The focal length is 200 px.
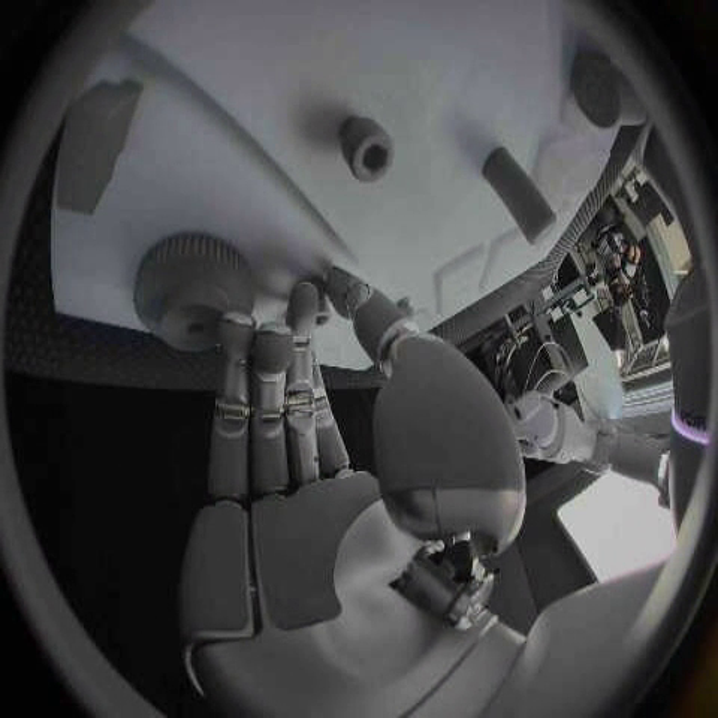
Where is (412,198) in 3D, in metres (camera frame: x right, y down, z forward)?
(0.027, -0.059, 0.079)

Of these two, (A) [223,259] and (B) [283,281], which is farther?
(B) [283,281]

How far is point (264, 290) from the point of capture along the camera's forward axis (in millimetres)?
110

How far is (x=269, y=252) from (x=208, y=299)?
0.118 feet

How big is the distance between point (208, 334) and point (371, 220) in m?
0.09

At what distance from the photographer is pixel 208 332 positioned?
0.08 metres

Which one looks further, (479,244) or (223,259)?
(479,244)

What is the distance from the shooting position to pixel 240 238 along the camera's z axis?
0.246 feet

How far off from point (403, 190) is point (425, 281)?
110mm

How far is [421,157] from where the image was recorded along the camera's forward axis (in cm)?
6.1

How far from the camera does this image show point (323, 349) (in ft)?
0.73

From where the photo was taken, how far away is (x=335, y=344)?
225 millimetres

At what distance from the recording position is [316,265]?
11.1 centimetres

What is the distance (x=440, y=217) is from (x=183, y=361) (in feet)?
0.68

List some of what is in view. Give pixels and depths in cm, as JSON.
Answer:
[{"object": "small holed cylinder", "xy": [364, 147], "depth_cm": 3.9}, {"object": "oblong peg", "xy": [515, 193], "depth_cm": 5.8}, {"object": "round knurled disc", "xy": [192, 286], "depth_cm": 6.3}]

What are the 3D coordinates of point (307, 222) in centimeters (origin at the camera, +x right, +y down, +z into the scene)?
(-2.1, -5.1, 8.4)

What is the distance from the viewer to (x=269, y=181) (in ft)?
0.20

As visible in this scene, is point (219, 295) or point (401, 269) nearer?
point (219, 295)
